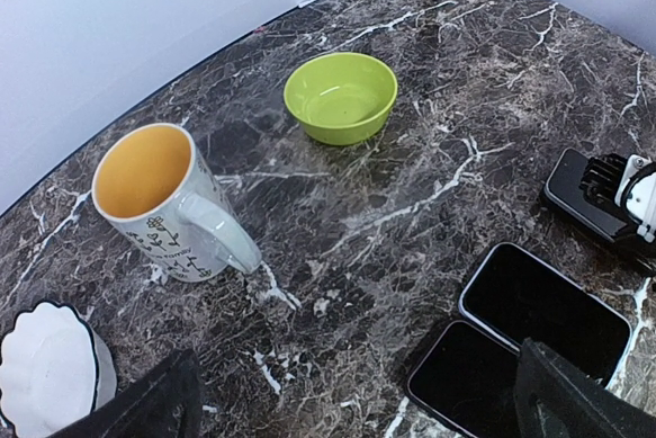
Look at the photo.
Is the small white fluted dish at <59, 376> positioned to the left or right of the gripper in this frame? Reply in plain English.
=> I'd say left.
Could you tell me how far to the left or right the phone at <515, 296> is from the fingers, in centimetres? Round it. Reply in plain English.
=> Estimate: 13 cm to the right.
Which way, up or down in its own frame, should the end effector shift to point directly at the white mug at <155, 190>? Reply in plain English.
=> To aim directly at the white mug at <155, 190>, the end effector must shift, in its own frame, down.
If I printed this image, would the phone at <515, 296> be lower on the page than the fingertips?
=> No.
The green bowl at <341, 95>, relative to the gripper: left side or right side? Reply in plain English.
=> Left, as far as I can tell.
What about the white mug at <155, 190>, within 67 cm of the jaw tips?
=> yes
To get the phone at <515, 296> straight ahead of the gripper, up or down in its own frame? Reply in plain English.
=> In the gripper frame, the vertical direction toward the phone at <515, 296> is down.
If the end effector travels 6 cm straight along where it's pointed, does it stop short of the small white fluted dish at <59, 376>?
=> yes
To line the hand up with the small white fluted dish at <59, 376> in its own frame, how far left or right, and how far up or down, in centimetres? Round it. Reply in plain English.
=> Move the gripper 28 cm to the left and 19 cm down.
